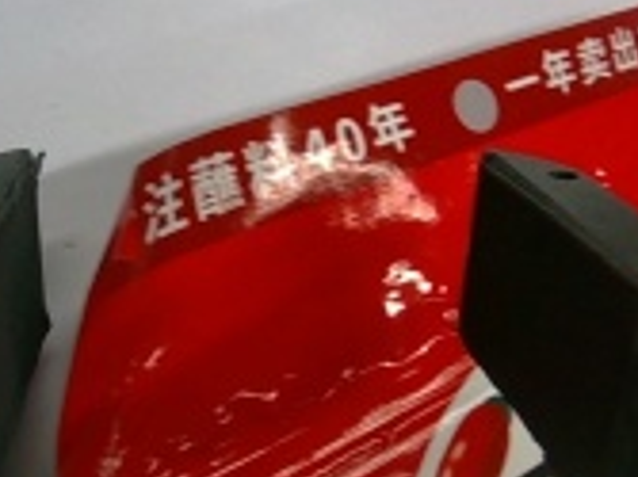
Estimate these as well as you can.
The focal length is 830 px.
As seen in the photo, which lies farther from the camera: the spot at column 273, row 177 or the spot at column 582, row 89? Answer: the spot at column 582, row 89
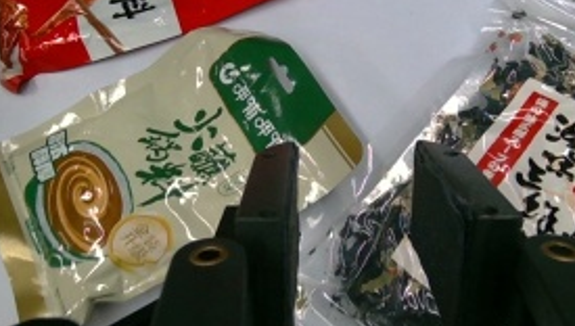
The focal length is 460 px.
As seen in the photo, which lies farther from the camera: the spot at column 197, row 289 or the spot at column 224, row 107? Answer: the spot at column 224, row 107
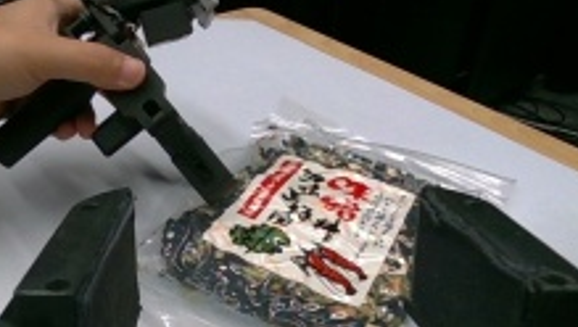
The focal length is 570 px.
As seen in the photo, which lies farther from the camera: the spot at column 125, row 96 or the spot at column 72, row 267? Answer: the spot at column 125, row 96
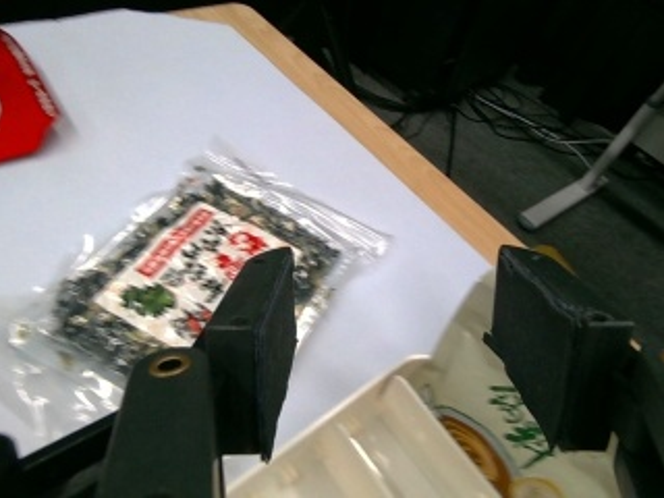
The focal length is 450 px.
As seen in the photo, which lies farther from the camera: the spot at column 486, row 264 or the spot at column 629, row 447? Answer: the spot at column 486, row 264
